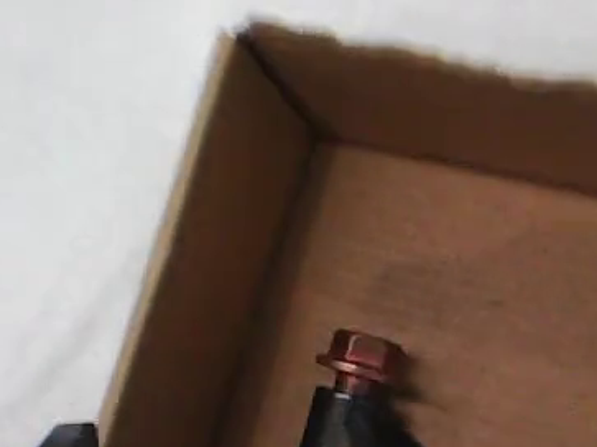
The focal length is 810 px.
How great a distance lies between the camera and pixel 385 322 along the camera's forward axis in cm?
25.9

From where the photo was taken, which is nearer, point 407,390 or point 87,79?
point 407,390

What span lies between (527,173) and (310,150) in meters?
0.071

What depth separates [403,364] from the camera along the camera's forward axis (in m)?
0.253

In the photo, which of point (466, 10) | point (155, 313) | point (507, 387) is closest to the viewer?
point (155, 313)

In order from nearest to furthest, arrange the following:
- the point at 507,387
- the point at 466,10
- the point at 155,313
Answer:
the point at 155,313 → the point at 507,387 → the point at 466,10

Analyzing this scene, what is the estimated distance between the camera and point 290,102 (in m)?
0.259

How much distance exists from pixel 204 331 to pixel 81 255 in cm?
7.8

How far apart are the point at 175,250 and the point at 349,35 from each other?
121 millimetres

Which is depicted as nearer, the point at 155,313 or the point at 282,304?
the point at 155,313

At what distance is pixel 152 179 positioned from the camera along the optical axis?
29.4cm

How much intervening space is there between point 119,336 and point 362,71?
0.126m

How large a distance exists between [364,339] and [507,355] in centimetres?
4.4

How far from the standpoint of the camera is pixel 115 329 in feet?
0.915

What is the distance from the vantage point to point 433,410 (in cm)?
24.8

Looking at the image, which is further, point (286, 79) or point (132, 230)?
point (132, 230)

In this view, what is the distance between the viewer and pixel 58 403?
275 mm

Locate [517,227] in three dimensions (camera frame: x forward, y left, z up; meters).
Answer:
(0.257, -0.066, -0.001)

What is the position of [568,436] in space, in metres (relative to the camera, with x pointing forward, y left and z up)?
(0.238, -0.076, -0.061)

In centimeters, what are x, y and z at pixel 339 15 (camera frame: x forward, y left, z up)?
(29.7, -1.4, 7.5)

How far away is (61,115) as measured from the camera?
31.2 cm

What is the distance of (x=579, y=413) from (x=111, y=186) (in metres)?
0.174

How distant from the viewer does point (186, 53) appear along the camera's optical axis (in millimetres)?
307
